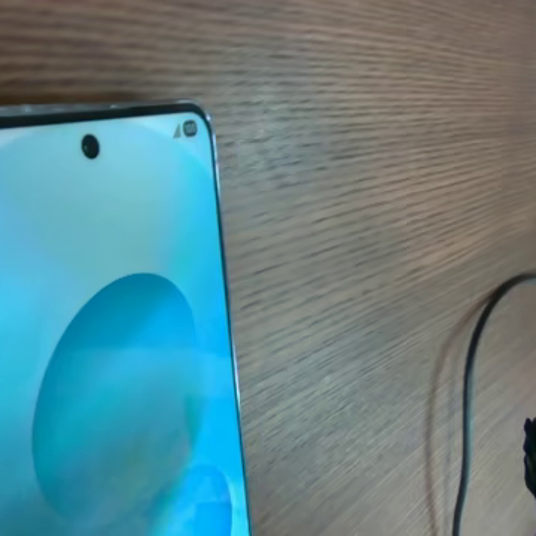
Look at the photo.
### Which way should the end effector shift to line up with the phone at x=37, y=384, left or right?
The phone at x=37, y=384? left.

